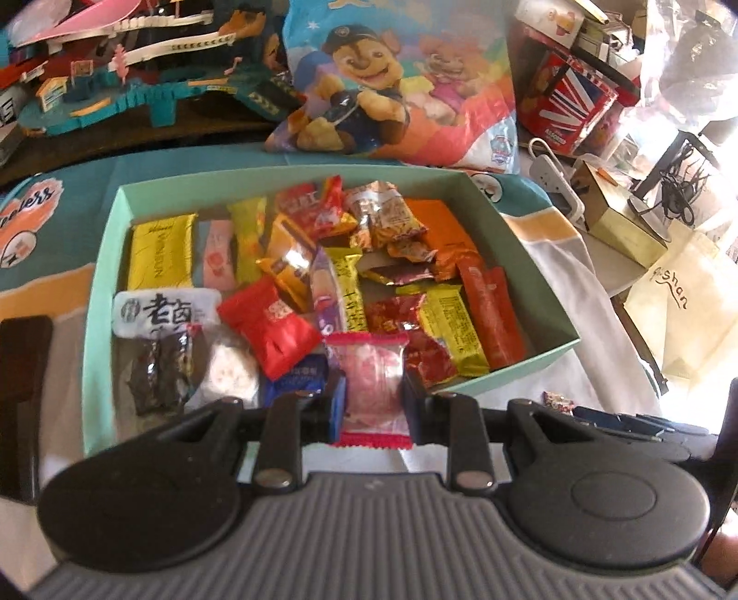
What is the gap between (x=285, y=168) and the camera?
0.999 feet

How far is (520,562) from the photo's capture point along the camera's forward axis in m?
0.04

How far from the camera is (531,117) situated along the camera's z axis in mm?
673

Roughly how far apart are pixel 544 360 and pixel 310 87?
0.41 meters

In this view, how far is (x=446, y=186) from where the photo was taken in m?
0.39

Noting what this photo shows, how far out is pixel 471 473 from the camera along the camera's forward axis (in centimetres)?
6.2

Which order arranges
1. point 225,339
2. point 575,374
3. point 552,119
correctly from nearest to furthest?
point 225,339, point 575,374, point 552,119

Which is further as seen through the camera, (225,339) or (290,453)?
(225,339)

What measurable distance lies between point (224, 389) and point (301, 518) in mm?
173

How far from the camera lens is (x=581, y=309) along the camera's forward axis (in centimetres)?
37.9

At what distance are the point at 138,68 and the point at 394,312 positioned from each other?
57.4 cm

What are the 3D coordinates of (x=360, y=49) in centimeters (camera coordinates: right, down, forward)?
(-1.6, -35.0, 39.6)

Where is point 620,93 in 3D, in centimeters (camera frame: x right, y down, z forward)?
(59.9, -48.9, 55.4)

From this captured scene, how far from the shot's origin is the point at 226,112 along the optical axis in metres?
0.43

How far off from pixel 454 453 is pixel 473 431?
0.036 ft

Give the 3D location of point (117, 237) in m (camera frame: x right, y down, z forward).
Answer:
(-0.222, -0.052, 0.237)

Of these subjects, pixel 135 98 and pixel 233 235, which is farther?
pixel 135 98

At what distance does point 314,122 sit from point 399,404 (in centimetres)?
36.8

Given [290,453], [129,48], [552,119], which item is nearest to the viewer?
[290,453]

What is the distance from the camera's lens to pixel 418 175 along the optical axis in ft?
1.20

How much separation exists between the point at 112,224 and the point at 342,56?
0.37 m

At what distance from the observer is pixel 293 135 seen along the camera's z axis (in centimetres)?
39.2

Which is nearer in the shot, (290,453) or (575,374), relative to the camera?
(290,453)
